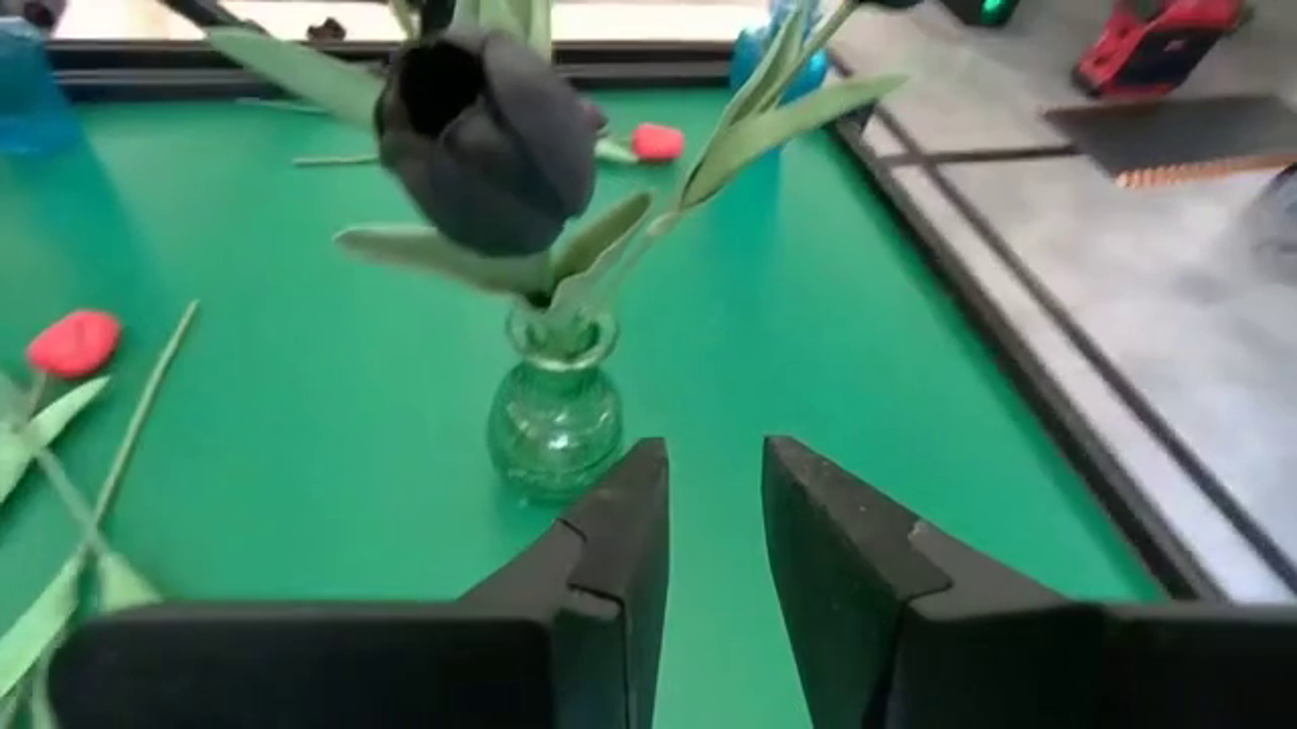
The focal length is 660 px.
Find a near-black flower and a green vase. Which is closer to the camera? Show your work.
Near-black flower: at (483, 124), depth ≈ 9.5 cm
Green vase: at (556, 408), depth ≈ 32.2 cm
Compare the depths: 9.5 < 32.2
Answer: near-black flower
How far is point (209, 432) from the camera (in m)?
0.381
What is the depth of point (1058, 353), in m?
1.813
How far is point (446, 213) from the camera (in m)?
0.104
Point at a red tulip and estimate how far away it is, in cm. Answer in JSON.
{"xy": [73, 345], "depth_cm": 38.4}
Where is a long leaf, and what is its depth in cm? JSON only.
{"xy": [339, 88], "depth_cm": 19.1}
